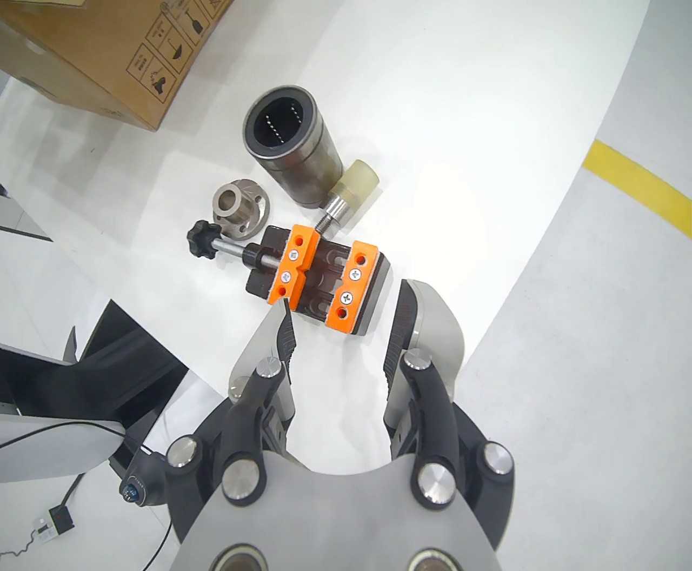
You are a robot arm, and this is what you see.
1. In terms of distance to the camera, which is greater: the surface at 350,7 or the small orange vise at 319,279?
the surface at 350,7
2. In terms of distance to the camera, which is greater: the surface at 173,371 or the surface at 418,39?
the surface at 173,371
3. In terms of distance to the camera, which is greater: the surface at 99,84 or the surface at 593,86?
the surface at 99,84
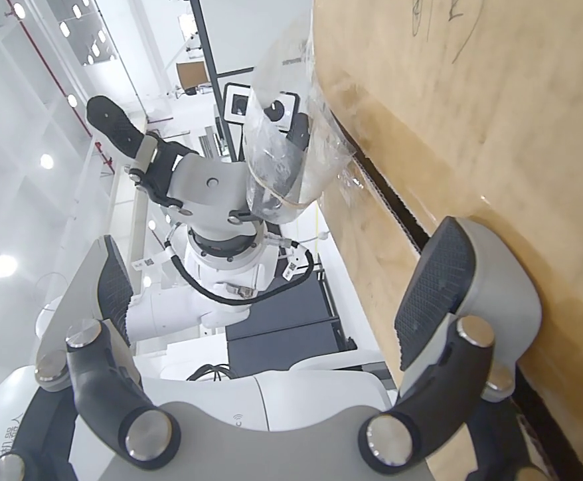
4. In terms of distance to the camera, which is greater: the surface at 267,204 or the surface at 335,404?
the surface at 335,404
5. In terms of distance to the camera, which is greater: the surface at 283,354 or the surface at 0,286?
the surface at 0,286
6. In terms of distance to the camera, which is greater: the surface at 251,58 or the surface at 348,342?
the surface at 348,342
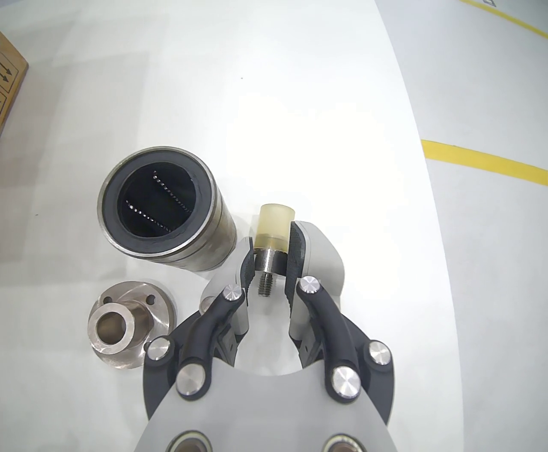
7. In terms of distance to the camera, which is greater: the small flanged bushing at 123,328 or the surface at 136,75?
the surface at 136,75
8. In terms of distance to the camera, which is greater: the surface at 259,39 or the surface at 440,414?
the surface at 259,39
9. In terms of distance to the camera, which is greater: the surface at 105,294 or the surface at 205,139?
the surface at 205,139
